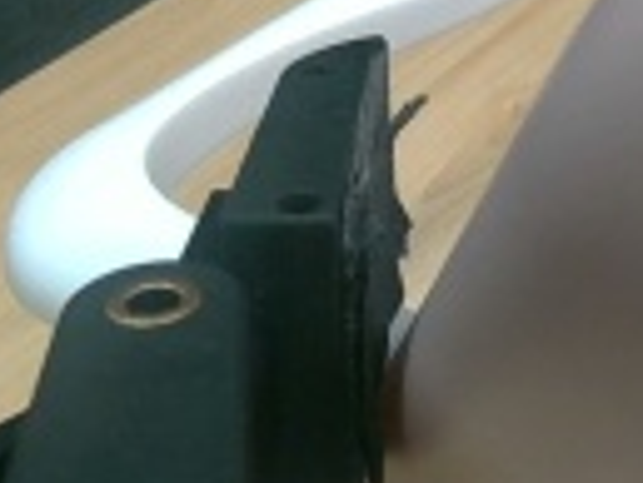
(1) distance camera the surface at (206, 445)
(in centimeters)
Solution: 6.6 cm
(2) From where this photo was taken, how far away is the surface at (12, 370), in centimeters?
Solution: 38.5 cm
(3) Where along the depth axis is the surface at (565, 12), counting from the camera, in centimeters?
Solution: 48.1 cm
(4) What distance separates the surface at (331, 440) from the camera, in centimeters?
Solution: 9.0 cm
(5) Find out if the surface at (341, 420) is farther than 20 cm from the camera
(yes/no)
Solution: No
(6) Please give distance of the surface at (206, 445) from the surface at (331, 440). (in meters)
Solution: 0.025 m
